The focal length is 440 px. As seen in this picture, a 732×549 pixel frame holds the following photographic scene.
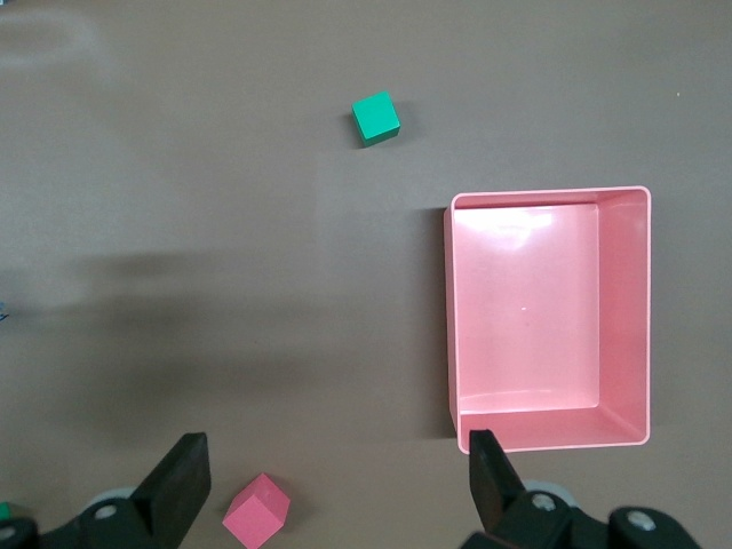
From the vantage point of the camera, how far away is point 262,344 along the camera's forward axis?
2.080 ft

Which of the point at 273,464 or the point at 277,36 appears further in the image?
the point at 273,464

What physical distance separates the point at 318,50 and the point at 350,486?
2.044ft

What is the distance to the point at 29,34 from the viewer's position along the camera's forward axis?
59.6cm

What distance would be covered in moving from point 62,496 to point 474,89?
83.7 cm

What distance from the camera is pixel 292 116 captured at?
0.61 m

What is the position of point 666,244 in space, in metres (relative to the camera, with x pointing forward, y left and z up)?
(0.627, -0.425, 0.046)

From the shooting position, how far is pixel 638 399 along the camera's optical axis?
56.4cm

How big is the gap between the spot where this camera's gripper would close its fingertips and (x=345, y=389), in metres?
0.49

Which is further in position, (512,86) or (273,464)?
(273,464)

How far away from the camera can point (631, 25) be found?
0.60 metres

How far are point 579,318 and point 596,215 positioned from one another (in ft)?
0.49

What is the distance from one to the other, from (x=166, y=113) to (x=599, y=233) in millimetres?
630

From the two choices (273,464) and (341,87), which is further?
(273,464)

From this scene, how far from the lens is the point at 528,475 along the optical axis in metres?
0.65

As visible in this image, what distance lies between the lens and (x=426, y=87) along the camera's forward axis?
1.990ft

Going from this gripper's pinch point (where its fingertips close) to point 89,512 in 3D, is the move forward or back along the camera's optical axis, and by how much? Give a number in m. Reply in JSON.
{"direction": "back", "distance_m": 0.061}

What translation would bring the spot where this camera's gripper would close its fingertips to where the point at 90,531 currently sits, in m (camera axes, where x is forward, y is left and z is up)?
(-0.067, 0.051, 0.003)

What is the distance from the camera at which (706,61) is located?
60.6cm

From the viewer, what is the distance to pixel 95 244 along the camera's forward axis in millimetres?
620

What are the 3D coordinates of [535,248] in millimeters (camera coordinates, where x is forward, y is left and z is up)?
(628, -237, 39)

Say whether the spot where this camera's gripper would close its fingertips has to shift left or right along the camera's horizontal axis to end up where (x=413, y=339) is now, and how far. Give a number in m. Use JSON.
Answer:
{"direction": "right", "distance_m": 0.075}

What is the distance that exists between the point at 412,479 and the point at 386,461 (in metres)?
0.05

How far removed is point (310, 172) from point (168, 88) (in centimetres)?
22.5

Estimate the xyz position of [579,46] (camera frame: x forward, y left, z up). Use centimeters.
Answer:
(60.3, -29.0, 31.7)
